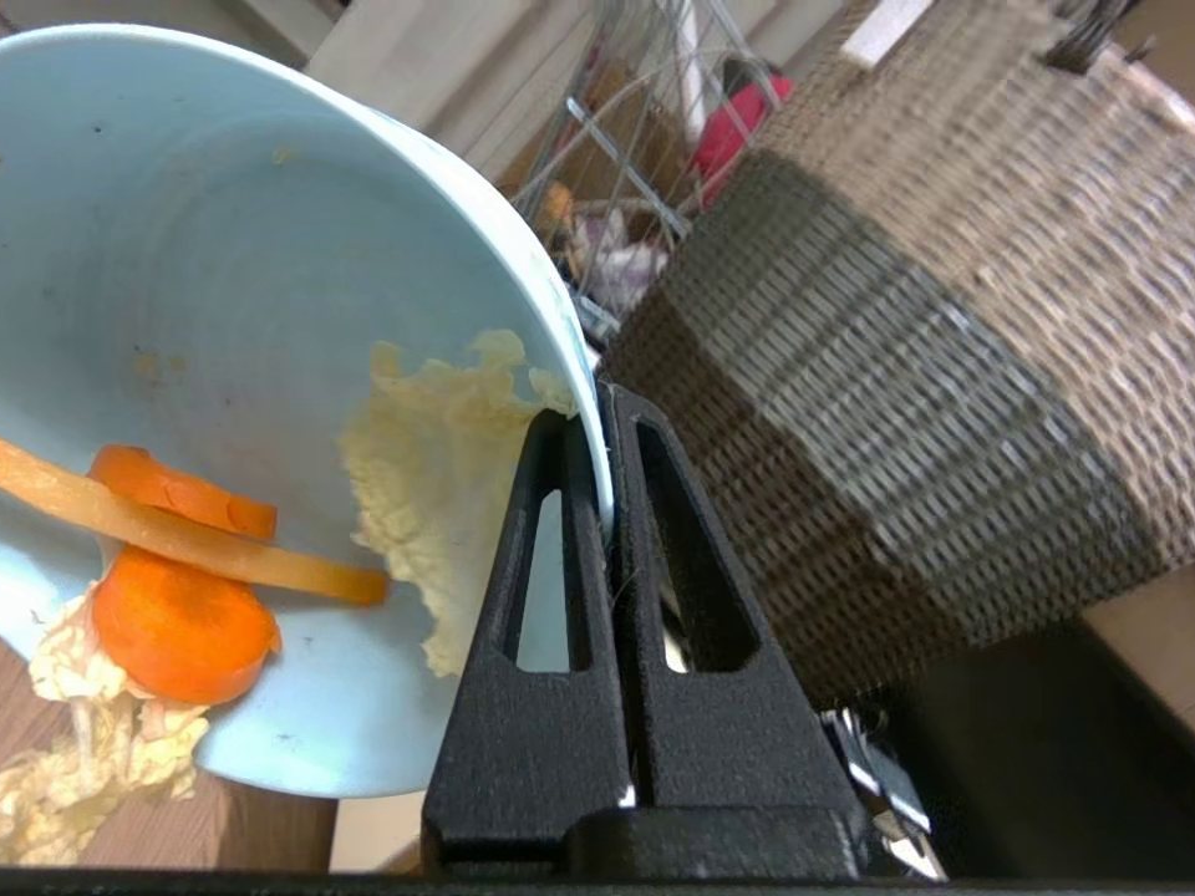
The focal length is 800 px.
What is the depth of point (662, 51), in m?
1.104
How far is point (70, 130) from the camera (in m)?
0.114
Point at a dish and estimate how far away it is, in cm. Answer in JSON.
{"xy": [143, 286], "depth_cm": 15.0}
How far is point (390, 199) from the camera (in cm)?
13.6
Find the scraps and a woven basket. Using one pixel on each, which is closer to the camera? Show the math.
Scraps: pixel (174, 622), depth ≈ 14.1 cm
Woven basket: pixel (927, 373), depth ≈ 47.0 cm
Depths: 14.1 < 47.0
Closer: scraps
